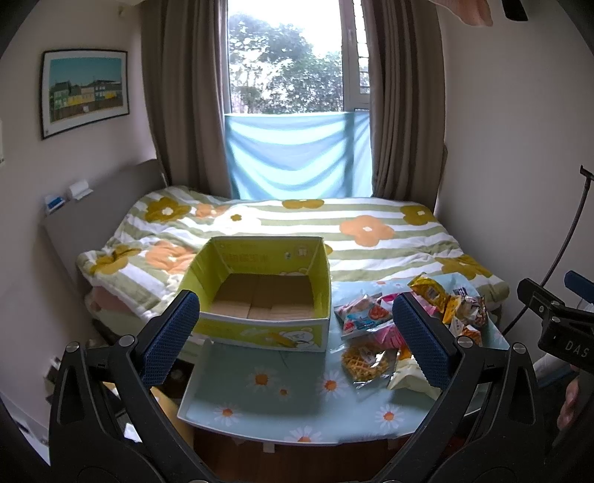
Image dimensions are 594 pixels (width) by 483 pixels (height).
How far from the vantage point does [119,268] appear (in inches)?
29.59

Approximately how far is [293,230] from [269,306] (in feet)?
2.303

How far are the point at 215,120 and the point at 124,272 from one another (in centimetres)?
113.9

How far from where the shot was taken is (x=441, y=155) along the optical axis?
1.240 metres

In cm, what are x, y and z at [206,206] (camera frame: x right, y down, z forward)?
(-60.6, -15.1, 144.3)

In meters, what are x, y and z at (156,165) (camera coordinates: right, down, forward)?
(-1.077, -0.487, 1.457)

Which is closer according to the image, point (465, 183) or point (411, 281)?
point (411, 281)

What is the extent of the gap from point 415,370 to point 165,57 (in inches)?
82.22

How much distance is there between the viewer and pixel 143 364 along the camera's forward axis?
5.9cm

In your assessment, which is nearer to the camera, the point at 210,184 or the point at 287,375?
the point at 287,375

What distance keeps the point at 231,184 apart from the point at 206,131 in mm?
460

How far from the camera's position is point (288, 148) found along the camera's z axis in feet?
5.177

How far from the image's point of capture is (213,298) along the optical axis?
546 millimetres

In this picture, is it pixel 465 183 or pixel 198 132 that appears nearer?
pixel 465 183

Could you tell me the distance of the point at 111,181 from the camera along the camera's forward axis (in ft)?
3.359

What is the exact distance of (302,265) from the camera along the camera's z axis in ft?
1.945

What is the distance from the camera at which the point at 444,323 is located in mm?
401

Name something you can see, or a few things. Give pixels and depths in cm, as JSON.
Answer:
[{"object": "waffle packet", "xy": [366, 362], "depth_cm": 35.6}, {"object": "flowered striped quilt", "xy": [334, 230], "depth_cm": 118.0}, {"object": "open yellow-green cardboard box", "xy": [259, 290], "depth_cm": 57.3}, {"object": "daisy-print cloth", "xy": [278, 401], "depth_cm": 31.8}]
